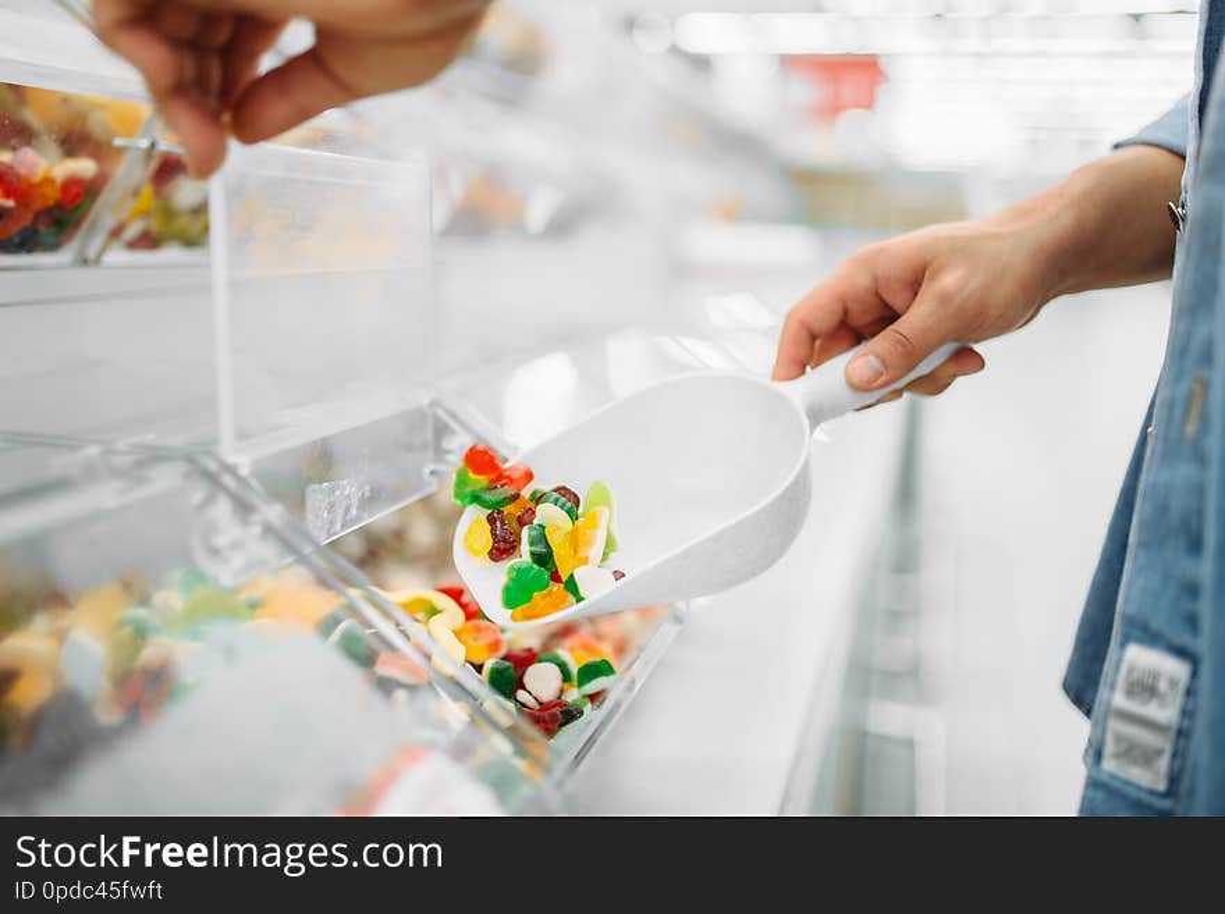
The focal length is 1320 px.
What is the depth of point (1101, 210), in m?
0.62
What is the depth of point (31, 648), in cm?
42.1
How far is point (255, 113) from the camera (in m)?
0.43
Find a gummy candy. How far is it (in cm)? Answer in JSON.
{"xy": [602, 501], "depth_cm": 60.4}
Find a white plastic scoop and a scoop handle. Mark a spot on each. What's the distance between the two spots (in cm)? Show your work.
White plastic scoop: at (691, 482), depth ≈ 65.2 cm
Scoop handle: at (844, 397), depth ≈ 63.3 cm
Difference across the image ≈ 8.3 cm
Depth difference = 65.2 - 63.3 = 1.9 cm
Straight-line distance = sqrt(difference across the image^2 + depth difference^2) = sqrt(8.3^2 + 1.9^2) = 8.5 cm
